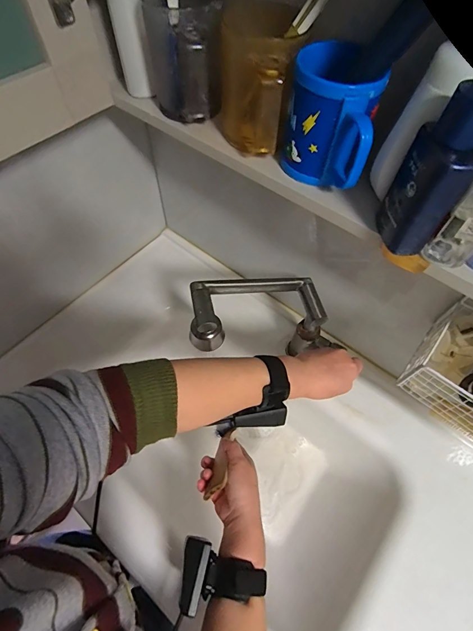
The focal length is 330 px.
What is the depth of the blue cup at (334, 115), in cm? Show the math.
Edges: (349, 42), (312, 185)
Actual size ≈ 13.4 cm
Size in pixels = √((349 - 312)² + (185 - 42)²) = 148 px
Depth = focal length × actual size / size in pixels = 330 × 13.4 / 148 = 29.9 cm
